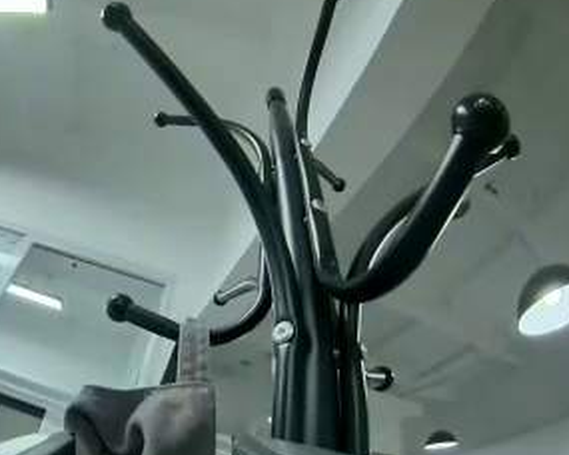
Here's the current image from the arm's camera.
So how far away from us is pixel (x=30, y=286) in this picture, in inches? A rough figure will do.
Approximately 98 in.
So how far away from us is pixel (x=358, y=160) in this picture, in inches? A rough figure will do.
Approximately 40 in.
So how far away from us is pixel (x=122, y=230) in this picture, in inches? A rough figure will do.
Approximately 68 in.
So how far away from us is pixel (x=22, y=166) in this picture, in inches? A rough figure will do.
Approximately 65 in.
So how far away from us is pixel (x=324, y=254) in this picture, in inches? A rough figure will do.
Approximately 8 in.
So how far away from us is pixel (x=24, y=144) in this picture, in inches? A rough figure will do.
Approximately 71 in.
